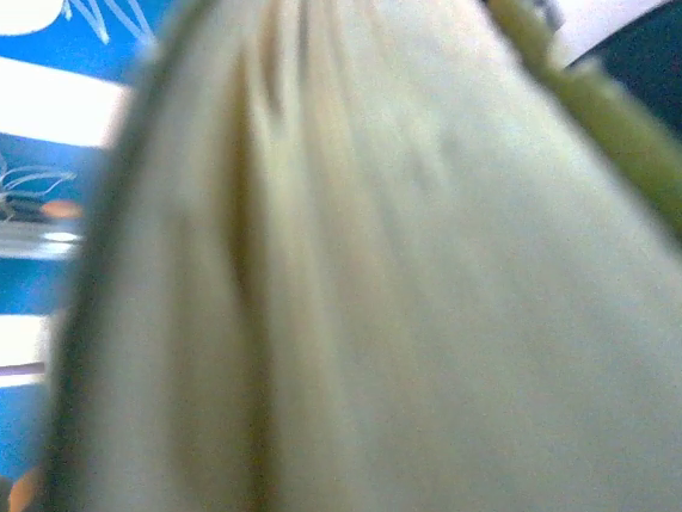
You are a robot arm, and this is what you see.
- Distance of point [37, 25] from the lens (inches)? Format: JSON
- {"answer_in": 16.3}
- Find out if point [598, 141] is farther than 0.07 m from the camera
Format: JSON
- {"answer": true}
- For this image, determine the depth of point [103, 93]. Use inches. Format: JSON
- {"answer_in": 19.8}
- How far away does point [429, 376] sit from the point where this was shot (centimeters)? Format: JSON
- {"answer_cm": 10.4}
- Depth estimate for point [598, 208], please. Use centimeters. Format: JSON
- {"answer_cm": 14.0}
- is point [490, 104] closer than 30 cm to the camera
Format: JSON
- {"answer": true}
